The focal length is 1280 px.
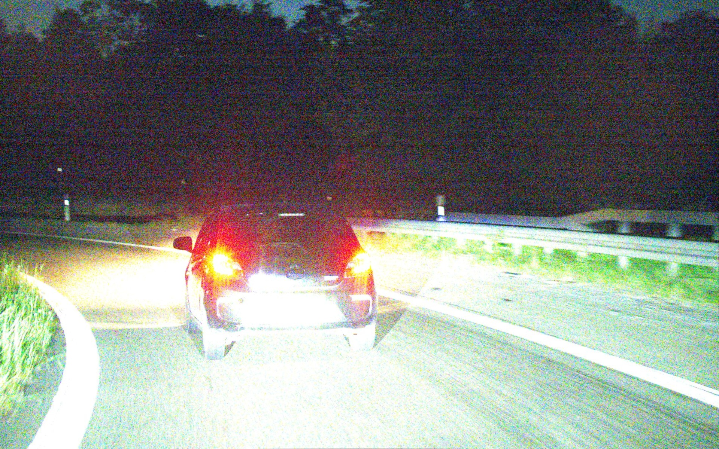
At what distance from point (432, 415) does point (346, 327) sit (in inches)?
61.0

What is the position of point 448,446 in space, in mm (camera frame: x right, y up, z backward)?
(611, -1500, -8554)

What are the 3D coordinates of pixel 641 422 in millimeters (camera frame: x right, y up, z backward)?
(2038, -1448, -9199)

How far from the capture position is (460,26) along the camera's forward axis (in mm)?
31003

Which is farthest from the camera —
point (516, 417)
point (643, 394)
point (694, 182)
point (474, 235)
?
point (694, 182)

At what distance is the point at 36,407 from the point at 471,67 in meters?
22.1

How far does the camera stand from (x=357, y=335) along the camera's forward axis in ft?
35.6

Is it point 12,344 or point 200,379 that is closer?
point 12,344

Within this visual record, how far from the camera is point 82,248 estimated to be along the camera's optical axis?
33547 millimetres

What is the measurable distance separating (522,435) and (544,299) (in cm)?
984

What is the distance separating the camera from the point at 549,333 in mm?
14564

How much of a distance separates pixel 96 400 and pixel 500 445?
400cm

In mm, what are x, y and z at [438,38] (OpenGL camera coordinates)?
(1932, 4261, -30343)

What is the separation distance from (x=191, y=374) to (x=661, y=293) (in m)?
7.85

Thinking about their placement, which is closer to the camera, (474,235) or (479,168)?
(474,235)

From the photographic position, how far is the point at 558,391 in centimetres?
1068

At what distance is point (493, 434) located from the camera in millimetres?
8948

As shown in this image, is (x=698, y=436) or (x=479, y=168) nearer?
(x=698, y=436)

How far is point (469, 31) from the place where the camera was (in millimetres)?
30910

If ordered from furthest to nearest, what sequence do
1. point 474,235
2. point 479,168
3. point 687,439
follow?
point 479,168
point 474,235
point 687,439

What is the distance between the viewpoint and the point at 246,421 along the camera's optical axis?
9921 millimetres

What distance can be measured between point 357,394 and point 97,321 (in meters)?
7.52

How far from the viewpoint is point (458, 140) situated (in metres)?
33.6
